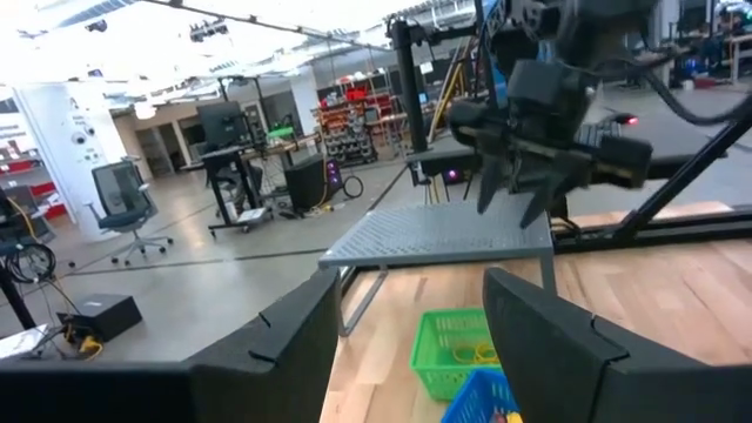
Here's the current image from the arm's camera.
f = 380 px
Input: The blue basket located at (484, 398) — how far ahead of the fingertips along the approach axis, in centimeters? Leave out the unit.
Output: 20.0
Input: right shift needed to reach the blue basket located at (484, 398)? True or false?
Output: True.
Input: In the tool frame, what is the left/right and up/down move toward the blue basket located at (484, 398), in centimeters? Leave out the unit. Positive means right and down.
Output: 9.6, 24.9
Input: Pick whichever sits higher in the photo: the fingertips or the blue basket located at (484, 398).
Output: The fingertips.
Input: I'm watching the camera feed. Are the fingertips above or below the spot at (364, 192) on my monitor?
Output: Below.
